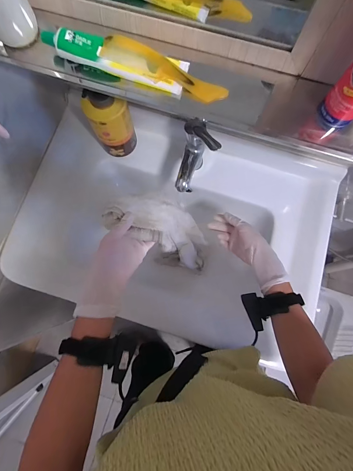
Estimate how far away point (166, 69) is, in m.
0.360
